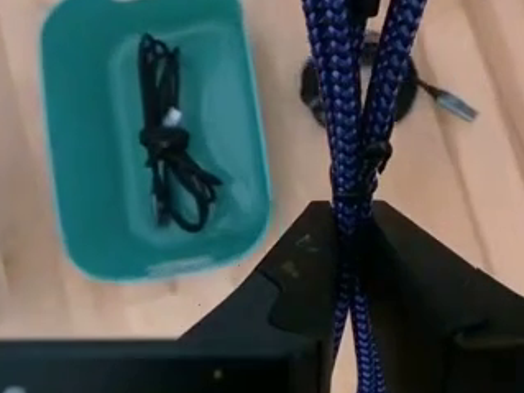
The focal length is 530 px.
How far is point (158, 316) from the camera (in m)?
0.43
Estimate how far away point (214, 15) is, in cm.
43.5
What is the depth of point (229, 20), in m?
0.43
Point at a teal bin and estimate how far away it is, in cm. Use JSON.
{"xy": [176, 4], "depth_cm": 41.2}
